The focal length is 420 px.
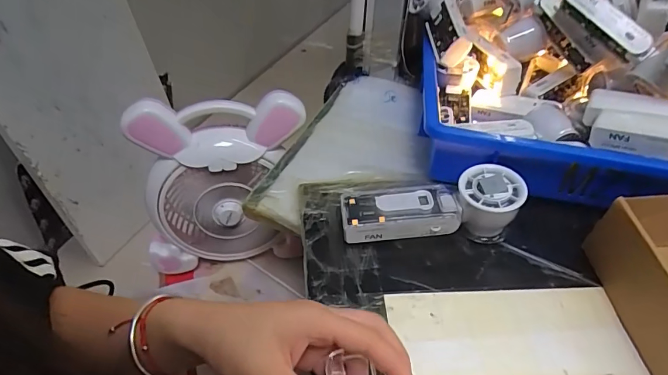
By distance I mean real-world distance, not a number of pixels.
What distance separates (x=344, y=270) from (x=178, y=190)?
1.083 ft

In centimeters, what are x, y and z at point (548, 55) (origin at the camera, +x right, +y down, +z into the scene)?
(33.0, -20.3, 64.1)

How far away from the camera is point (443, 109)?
0.501 metres

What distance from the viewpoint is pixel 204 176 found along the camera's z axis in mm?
554

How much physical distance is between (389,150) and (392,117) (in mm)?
80

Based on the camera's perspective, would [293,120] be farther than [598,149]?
Yes

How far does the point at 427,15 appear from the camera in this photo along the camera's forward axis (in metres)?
0.629

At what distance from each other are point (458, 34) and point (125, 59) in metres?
1.091

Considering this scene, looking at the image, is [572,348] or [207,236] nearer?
[572,348]

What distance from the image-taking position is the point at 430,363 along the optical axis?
0.312 m

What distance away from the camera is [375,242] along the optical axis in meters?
0.392

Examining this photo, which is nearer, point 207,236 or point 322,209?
point 322,209

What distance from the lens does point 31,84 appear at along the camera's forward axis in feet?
3.703

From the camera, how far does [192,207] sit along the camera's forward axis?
0.586m

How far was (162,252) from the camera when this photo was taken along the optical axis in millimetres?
633

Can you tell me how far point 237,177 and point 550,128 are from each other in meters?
0.390

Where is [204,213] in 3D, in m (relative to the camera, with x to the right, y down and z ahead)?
(-0.182, 0.037, 0.585)

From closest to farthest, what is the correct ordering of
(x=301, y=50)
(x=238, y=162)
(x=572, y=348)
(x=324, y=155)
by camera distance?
(x=572, y=348) < (x=324, y=155) < (x=238, y=162) < (x=301, y=50)

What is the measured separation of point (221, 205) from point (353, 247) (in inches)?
10.15

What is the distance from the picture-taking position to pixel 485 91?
56.6cm

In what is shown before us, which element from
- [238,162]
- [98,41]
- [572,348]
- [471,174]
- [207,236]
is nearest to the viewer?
[572,348]

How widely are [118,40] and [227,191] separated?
0.954m

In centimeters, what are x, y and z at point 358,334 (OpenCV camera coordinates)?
(1.5, 9.2, 25.8)
